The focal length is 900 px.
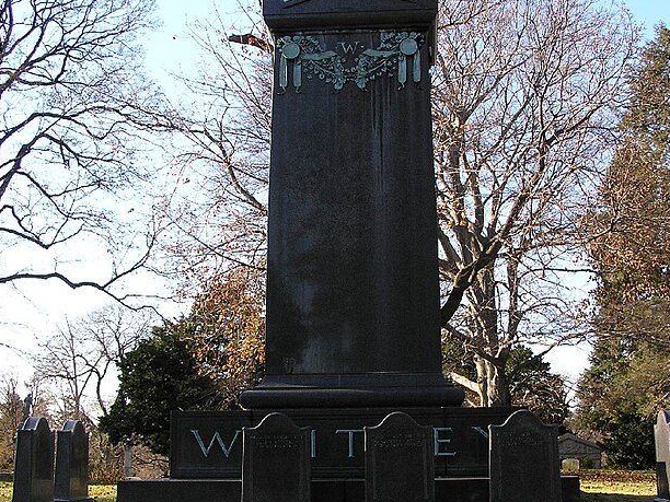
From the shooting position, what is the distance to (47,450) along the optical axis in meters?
12.6

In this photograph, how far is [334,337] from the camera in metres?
12.4

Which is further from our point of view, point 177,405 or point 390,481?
point 177,405

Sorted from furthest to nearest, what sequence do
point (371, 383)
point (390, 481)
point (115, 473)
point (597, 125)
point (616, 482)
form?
point (115, 473), point (597, 125), point (616, 482), point (371, 383), point (390, 481)

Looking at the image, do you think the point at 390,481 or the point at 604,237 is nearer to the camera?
the point at 390,481

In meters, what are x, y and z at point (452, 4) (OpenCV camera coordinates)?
(3.26, -6.83, 24.83)

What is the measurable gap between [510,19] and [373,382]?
15.5 meters

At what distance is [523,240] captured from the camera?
2264 cm

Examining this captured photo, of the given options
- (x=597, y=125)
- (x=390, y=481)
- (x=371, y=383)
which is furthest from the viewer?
(x=597, y=125)

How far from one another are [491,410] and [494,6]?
15.6 metres

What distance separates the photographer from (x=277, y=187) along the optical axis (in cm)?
1315

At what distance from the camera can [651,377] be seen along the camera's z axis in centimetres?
3580

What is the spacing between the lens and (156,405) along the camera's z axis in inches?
1316

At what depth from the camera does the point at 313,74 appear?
13476 mm

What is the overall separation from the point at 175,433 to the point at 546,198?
13004mm

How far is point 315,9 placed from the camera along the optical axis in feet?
44.6

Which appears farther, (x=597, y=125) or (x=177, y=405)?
(x=177, y=405)

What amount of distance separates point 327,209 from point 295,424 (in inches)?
143

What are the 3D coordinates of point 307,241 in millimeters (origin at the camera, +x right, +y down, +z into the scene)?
(-399, -141, 12850)

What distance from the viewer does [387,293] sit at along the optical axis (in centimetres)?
1248

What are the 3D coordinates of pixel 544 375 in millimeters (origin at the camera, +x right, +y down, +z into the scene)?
(8011, 4770, 34075)

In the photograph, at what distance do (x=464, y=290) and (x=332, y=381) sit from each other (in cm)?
1170

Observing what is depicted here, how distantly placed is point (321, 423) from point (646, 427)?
28.3 meters
